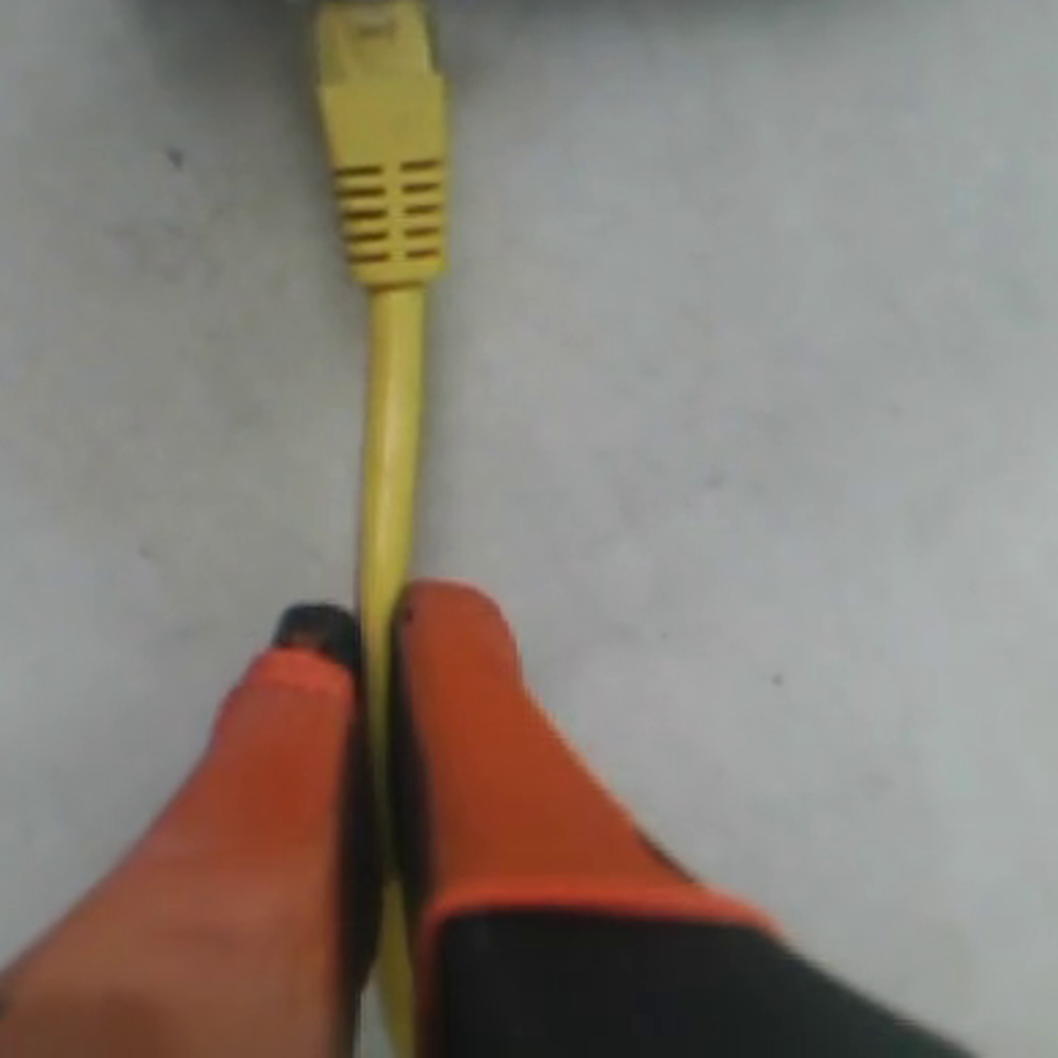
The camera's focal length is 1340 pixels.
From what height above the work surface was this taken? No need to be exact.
About 14 centimeters
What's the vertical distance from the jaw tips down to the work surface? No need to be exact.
About 2 centimeters
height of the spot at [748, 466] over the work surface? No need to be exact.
About 0 centimeters
